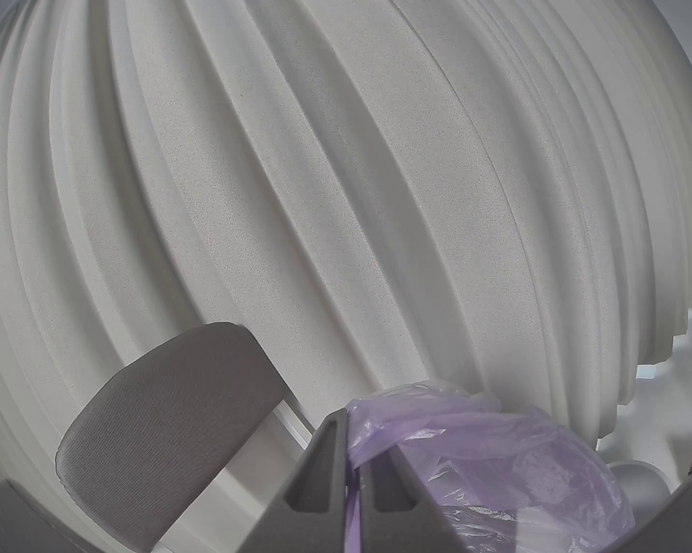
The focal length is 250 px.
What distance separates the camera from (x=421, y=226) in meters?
0.418

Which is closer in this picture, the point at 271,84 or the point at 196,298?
the point at 271,84

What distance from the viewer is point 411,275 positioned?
0.374 metres

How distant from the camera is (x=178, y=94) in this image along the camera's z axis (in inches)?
13.39

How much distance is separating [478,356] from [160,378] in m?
0.565

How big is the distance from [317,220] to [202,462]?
1.351 ft

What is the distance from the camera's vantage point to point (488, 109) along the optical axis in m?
0.345

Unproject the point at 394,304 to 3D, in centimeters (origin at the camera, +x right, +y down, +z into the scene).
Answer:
(6.8, 3.9, 34.3)

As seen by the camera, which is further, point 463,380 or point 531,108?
point 463,380

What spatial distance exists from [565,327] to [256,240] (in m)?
0.628

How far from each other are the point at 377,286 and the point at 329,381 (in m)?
0.214

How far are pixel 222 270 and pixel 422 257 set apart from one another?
0.333m

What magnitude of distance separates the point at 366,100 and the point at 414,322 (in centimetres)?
38.6

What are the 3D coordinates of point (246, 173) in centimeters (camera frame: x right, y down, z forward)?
(-17.2, -17.9, 39.9)

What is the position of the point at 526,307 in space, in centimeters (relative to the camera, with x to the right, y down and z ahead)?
(31.2, 5.1, 37.0)

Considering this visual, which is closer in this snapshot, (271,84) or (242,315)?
(271,84)

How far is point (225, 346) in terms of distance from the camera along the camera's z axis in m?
0.397

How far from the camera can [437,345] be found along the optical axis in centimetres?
38.8

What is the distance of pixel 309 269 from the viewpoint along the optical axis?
0.442 metres

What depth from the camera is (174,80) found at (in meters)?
0.333

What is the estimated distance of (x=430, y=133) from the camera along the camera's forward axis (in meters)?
0.358
